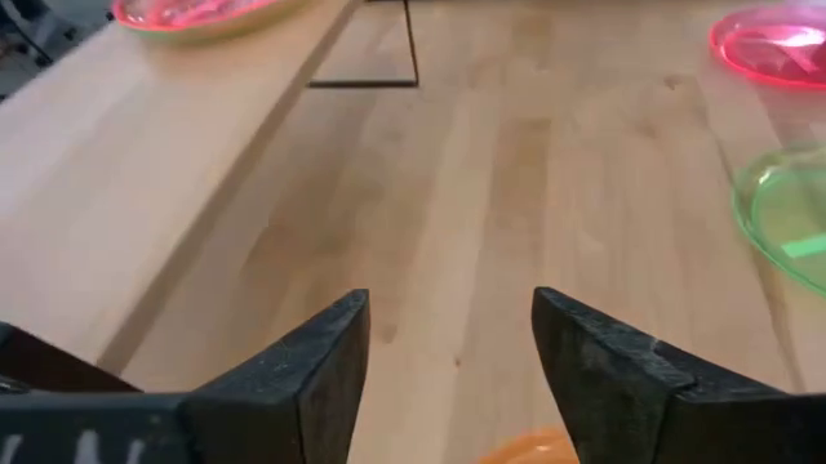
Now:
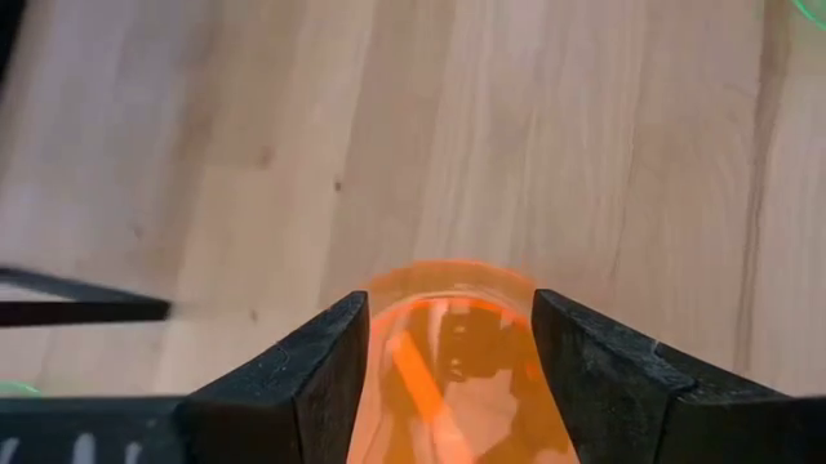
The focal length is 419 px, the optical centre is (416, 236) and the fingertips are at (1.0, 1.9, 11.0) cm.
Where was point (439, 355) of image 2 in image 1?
out of view
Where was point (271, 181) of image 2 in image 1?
[395, 354]
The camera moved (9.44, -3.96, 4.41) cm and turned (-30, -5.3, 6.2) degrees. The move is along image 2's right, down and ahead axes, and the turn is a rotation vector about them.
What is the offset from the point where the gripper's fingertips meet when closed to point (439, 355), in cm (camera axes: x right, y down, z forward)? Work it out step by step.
Match in image 1: out of view, so can't triangulate
Estimated depth ≈ 19.5 cm
Right of the camera = (x - centre x) · depth / focal length = (439 - 416) · 19.5 / 419 = 1.1 cm
Down from the camera = (y - centre y) · depth / focal length = (355 - 236) · 19.5 / 419 = 5.5 cm
Offset = (right, down, depth) - fingertips = (1.1, 5.5, 19.5) - (1.0, 1.9, 11.0) = (0.1, 3.6, 8.5) cm
Would closing now pinch that exact spot? no
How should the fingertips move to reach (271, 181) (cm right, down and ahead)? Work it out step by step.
Match in image 1: (395, 354)
Lens distortion: small
Corrected for the turn = (395, 354) rotated by (30, 5.3, -6.2) degrees = (435, 129)
Parallax in x = 435 - 271 = 164 px
Pixels from centre = 435 - 416 = 19 px
Depth = (focal length · move right - pixels from centre · move ahead) / parallax = (419 · 9.44 - 19 · 4.41) / 164 = (3955.36 - 83.79) / 164 = 3871.57 / 164 = 23.6 cm
Right of the camera = (x - centre x) · depth / focal length = (271 - 416) · 23.6 / 419 = -8.2 cm
Down from the camera = (y - centre y) · depth / focal length = (181 - 236) · 23.6 / 419 = -3.1 cm
Offset = (right, down, depth) - fingertips = (-8.2, -3.1, 23.6) - (1.0, 1.9, 11.0) = (-9.2, -5.0, 12.6) cm
Would closing now pinch that exact spot? no
